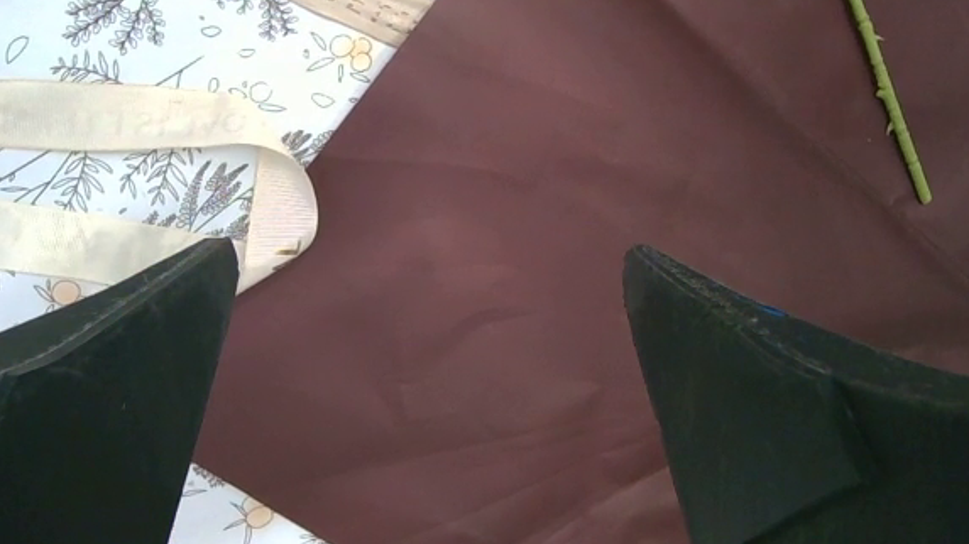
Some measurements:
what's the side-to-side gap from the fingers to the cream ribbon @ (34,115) 5.8in to the left.
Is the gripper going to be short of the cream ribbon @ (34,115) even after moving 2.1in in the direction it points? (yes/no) Yes.
